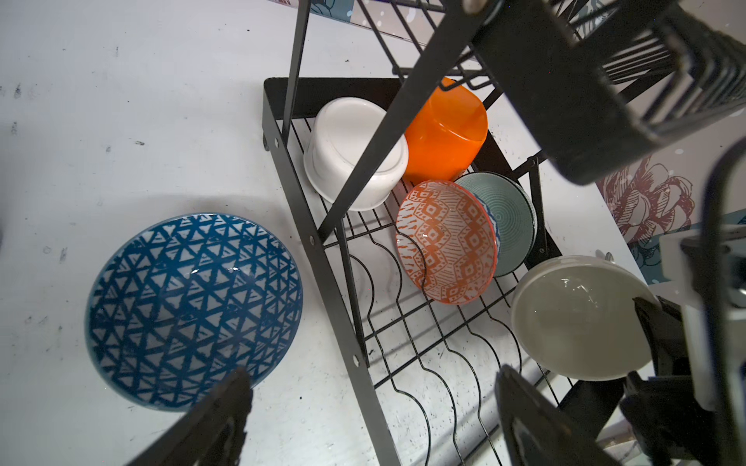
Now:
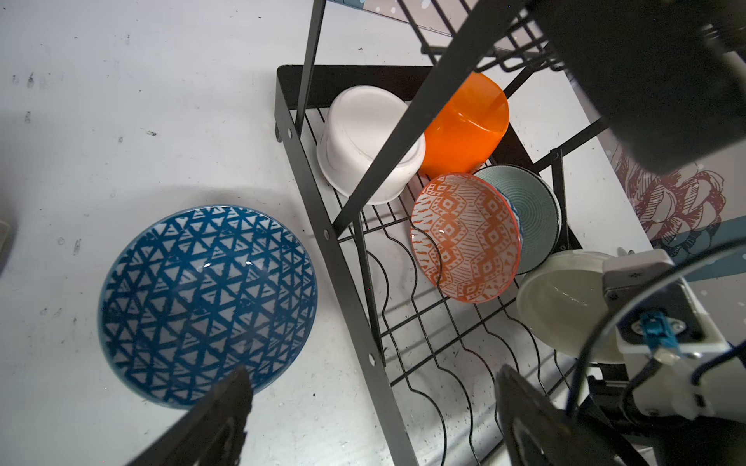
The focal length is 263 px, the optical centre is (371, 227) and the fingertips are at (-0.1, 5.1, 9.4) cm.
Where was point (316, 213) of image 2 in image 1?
[303, 220]
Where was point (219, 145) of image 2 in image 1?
[207, 154]
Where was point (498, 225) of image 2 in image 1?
[478, 229]
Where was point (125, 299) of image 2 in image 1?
[112, 306]
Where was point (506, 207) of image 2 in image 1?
[484, 212]
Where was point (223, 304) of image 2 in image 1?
[210, 309]
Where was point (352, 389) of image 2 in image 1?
[338, 391]
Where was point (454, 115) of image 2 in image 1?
[435, 125]
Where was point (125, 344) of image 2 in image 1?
[112, 349]
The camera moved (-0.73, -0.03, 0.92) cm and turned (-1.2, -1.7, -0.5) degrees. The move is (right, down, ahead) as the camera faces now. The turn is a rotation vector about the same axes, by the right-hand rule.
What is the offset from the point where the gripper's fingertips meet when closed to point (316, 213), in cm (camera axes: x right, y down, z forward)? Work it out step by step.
Match in image 1: (303, 220)
Lens distortion: small
Without the rotation = (303, 220) rotated by (1.2, 1.7, 0.5) degrees = (311, 214)
Shift in x = 311 - 316 = -5 px, too small to triangulate
Depth ~ 23.9 cm
Right of the camera = (x - centre x) * depth / focal length = (316 - 371) * 23.9 / 263 = -5.0 cm
Down from the camera = (y - centre y) * depth / focal length = (213 - 227) * 23.9 / 263 = -1.3 cm
Offset = (right, down, depth) - fingertips = (-5.0, -1.3, 23.9) - (-0.1, 5.1, 9.4) = (-4.9, -6.4, 14.5) cm
Between the fingers? no
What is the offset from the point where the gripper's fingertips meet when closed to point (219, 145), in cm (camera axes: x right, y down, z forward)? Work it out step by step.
Match in image 1: (207, 154)
Lens distortion: small
Without the rotation = (207, 154) rotated by (1.2, 1.7, 0.5) degrees = (217, 148)
Shift in y = 148 - 145 = 3 px, too small to triangulate
Depth ~ 26.8 cm
Right of the camera ~ -15.5 cm
Down from the camera ~ -7.9 cm
Offset = (right, down, depth) - fingertips = (-15.5, -7.9, 26.8) - (-0.1, 5.1, 9.4) = (-15.4, -13.0, 17.4) cm
Between the fingers? no
